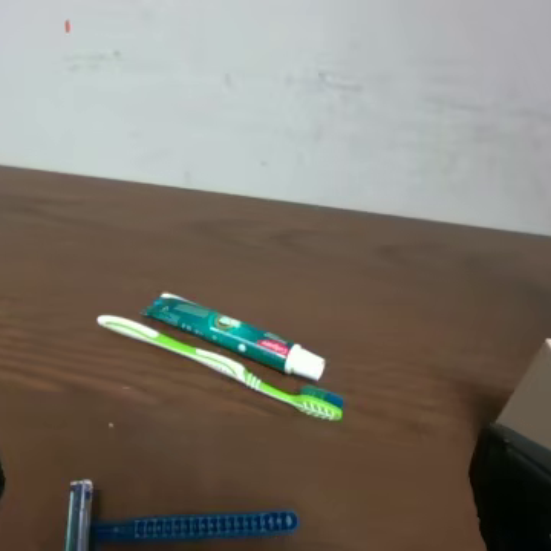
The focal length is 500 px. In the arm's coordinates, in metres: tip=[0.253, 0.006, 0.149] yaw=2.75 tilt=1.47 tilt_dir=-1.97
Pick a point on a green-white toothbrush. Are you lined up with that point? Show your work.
Green-white toothbrush: at (317, 403)
Spot straight below the gripper: below the image
Error right in the image ~ 0.082 m
Error up in the image ~ 0.168 m
Image right, in the arm's axes = (cos(yaw), sin(yaw)) = (cos(2.75), sin(2.75)) = (-0.924, 0.382)
Image up, in the arm's axes = (-sin(yaw), cos(yaw)) = (-0.382, -0.924)
Move = error right * image right + error up * image up = 0.082 * (-0.924, 0.382) + 0.168 * (-0.382, -0.924) = (-0.140, -0.124) m
New position = tip + move = (0.253, 0.006) + (-0.140, -0.124) = (0.113, -0.118) m
Distance to move = sqrt((-0.140)**2 + (-0.124)**2) = 0.187 m
Lined up (within 0.02 m)? 0.187 >= 0.02, so no
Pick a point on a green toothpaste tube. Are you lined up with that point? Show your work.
Green toothpaste tube: at (259, 345)
Spot straight below the gripper: below the image
Error right in the image ~ 0.044 m
Error up in the image ~ 0.210 m
Image right, in the arm's axes = (cos(yaw), sin(yaw)) = (cos(2.75), sin(2.75)) = (-0.924, 0.382)
Image up, in the arm's axes = (-sin(yaw), cos(yaw)) = (-0.382, -0.924)
Move = error right * image right + error up * image up = 0.044 * (-0.924, 0.382) + 0.210 * (-0.382, -0.924) = (-0.121, -0.177) m
New position = tip + move = (0.253, 0.006) + (-0.121, -0.177) = (0.132, -0.171) m
Distance to move = sqrt((-0.121)**2 + (-0.177)**2) = 0.214 m
Lined up (within 0.02 m)? 0.214 >= 0.02, so no
